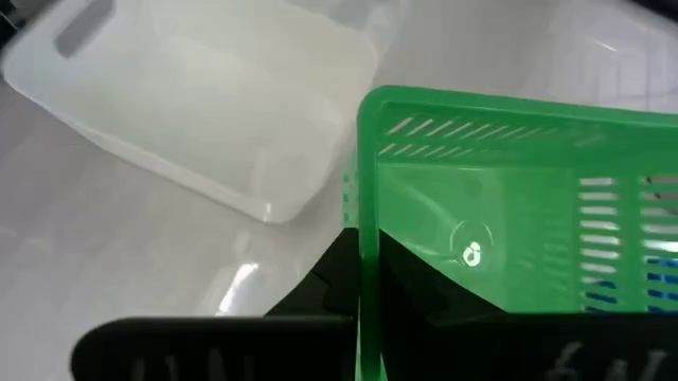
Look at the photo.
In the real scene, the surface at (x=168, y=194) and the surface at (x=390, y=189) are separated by 175 millimetres, point to point.
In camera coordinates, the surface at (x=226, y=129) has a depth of 283 millimetres.
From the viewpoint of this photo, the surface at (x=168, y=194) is 262 millimetres away.
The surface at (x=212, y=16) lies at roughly 270 millimetres from the camera.
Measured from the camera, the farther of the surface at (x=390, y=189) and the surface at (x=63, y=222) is the surface at (x=63, y=222).
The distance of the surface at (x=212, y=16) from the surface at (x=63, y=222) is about 189 millimetres.
